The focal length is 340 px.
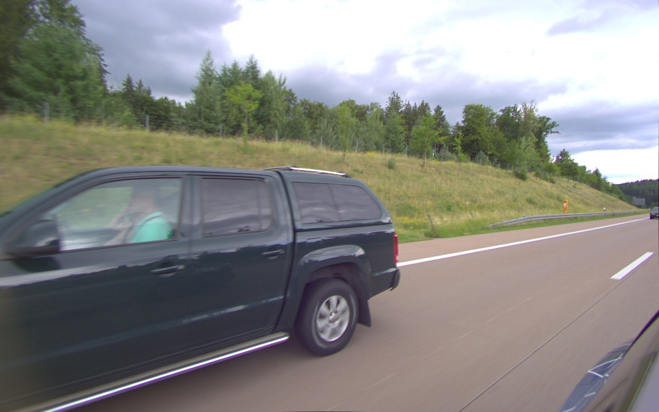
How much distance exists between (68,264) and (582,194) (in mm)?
90854

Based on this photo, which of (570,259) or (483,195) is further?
(483,195)

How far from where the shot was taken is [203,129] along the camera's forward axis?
94.4ft

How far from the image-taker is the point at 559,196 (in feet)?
174

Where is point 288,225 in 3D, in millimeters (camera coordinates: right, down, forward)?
(-334, 202, 3114)

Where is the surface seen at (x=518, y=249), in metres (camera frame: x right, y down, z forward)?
(6.27, 1.49, 11.06)

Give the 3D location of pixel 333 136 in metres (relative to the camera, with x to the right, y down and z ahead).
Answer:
(1.06, -7.79, 41.76)

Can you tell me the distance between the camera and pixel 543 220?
25.8m

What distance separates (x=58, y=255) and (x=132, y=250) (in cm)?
40

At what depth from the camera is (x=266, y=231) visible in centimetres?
296

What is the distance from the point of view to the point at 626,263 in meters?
8.47

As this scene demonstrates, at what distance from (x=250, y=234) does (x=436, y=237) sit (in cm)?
1344

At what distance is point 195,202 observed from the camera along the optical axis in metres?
2.58

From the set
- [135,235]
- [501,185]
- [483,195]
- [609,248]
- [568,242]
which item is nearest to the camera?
[135,235]

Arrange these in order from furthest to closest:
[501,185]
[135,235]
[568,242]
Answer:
[501,185], [568,242], [135,235]

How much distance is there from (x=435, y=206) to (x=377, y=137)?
23926 mm

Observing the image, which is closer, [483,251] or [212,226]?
[212,226]

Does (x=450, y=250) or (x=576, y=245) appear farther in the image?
(x=576, y=245)

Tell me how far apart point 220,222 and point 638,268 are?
982 centimetres

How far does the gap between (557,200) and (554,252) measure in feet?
155

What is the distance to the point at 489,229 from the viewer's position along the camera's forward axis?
18.8 metres

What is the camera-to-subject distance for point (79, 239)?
2.29m

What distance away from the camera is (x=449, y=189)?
31255 millimetres
